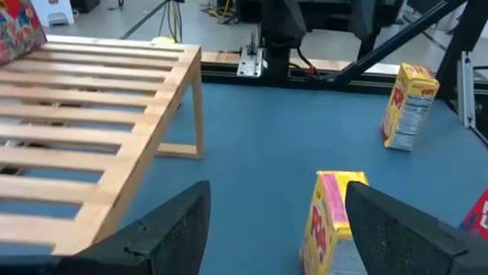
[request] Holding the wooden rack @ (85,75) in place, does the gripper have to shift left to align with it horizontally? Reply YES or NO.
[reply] YES
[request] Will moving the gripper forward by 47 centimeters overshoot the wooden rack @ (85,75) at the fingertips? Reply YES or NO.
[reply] YES
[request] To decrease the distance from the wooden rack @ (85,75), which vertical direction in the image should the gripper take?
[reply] up
